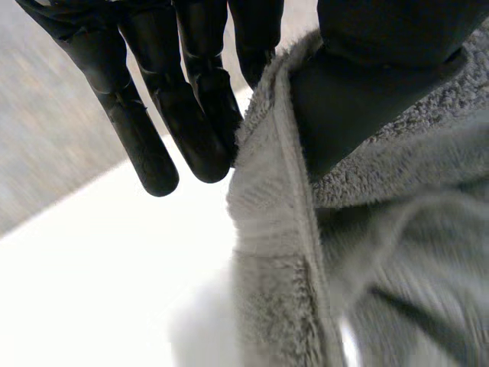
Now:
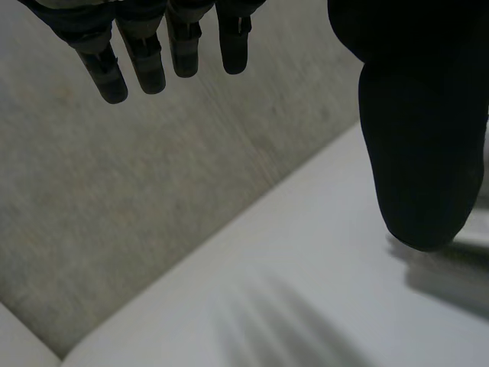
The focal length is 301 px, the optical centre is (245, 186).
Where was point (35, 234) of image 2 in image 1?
out of view
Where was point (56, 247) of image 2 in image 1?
out of view
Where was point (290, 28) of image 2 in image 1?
out of view
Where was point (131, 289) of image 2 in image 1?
[41, 200]
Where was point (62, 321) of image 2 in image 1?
out of view
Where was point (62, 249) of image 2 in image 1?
out of view
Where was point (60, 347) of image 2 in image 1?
out of view
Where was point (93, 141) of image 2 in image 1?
out of view
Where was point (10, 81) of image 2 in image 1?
out of view
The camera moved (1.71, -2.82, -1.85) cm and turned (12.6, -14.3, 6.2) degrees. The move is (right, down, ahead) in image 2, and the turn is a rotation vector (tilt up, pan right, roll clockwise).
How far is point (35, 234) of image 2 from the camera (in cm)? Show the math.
Same point in image 1: out of view, so can't triangulate
Depth by eye ≈ 56.8 cm
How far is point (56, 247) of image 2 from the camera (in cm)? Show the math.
Same point in image 1: out of view, so can't triangulate
Depth by eye ≈ 58.0 cm
